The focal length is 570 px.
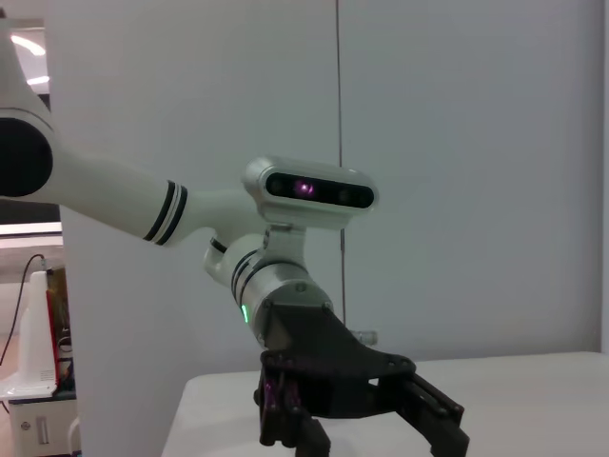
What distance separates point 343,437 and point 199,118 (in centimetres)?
43.5

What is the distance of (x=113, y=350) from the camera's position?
793mm

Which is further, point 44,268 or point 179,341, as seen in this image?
point 44,268

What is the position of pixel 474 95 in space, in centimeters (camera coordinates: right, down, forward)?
(21.9, -18.0, 77.6)

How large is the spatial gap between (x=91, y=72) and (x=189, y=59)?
125 mm

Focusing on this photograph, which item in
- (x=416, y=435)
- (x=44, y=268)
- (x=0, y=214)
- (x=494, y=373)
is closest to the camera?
(x=416, y=435)

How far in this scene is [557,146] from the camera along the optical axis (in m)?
0.792

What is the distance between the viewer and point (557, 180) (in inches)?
31.45

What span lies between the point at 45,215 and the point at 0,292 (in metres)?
0.864

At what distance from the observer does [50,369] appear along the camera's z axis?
1.836 meters

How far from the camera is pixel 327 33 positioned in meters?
0.755

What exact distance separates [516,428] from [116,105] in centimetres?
60.7

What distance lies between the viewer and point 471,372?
752 millimetres

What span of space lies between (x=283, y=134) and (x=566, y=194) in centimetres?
39.9

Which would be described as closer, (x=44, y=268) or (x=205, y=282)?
(x=205, y=282)

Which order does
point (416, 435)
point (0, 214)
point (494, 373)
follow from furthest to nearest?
1. point (0, 214)
2. point (494, 373)
3. point (416, 435)

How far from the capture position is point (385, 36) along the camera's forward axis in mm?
760

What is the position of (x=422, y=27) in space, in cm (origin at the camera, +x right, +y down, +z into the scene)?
(14.6, -26.6, 76.0)

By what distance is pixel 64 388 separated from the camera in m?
1.853

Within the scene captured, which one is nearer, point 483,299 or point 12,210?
point 483,299

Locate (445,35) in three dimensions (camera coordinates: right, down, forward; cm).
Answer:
(17.8, -25.6, 76.3)

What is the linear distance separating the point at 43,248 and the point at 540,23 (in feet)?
13.120

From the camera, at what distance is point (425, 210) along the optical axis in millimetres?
795
